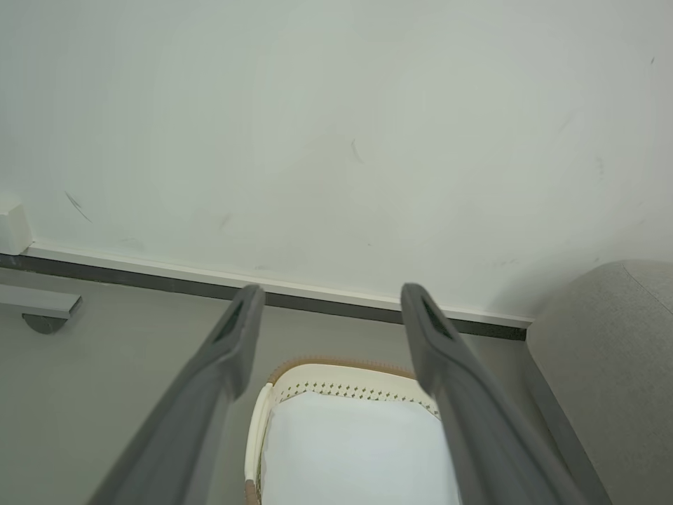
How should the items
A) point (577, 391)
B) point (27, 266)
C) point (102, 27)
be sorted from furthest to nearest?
point (27, 266) > point (577, 391) > point (102, 27)

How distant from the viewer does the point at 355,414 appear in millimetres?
512

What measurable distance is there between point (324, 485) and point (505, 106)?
0.612 m

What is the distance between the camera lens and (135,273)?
0.695 meters

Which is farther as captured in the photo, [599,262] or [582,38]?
[599,262]

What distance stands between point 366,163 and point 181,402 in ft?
1.847

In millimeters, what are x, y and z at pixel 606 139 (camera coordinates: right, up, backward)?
(453, 189, -583)

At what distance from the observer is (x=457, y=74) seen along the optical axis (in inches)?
20.55

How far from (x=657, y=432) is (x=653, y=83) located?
0.513 metres

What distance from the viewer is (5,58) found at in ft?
1.558

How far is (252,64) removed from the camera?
502 millimetres

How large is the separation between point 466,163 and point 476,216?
110 millimetres

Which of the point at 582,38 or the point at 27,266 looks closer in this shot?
the point at 582,38

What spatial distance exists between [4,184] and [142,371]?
42.4 cm

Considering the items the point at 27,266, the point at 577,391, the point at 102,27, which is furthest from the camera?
the point at 27,266

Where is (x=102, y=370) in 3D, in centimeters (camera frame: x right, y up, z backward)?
(-39.6, -20.0, -54.8)

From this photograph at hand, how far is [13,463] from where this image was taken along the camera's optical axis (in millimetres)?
410

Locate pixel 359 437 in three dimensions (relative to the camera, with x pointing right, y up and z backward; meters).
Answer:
(0.035, -0.270, -0.487)

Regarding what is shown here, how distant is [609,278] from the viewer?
56.4 centimetres

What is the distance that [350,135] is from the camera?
1.855ft

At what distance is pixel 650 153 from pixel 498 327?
1.475 ft

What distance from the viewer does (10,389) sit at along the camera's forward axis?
48.6 cm
